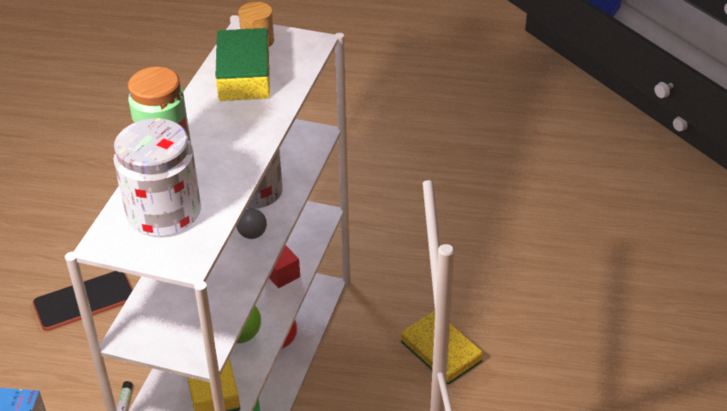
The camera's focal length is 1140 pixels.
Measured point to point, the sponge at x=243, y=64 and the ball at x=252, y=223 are 0.20 m apart.
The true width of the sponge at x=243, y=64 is 0.07 m.
